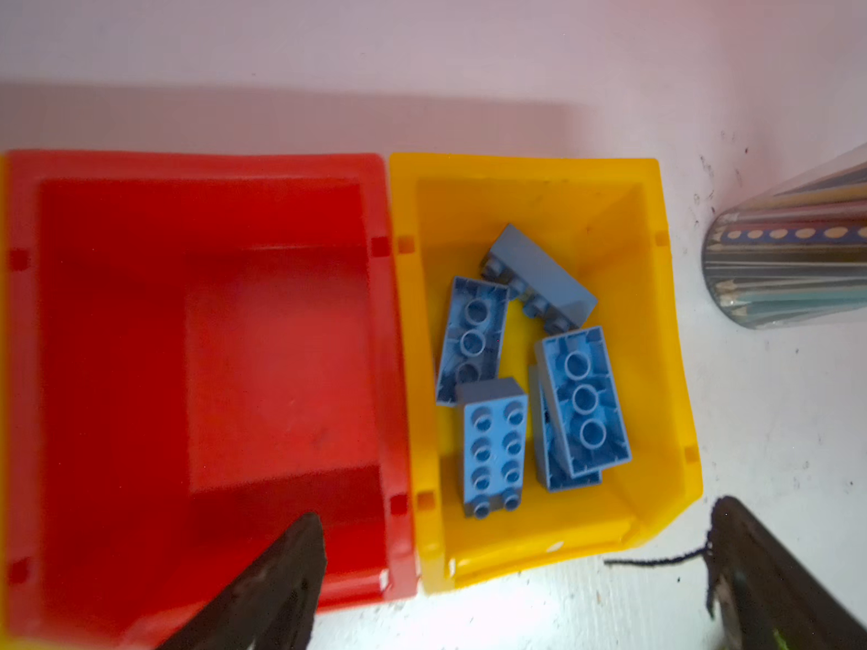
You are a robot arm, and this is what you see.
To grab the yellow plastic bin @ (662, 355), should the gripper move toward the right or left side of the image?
Right
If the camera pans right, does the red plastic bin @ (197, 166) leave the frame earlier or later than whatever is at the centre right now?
Earlier
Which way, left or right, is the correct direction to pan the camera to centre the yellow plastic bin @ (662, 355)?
Right
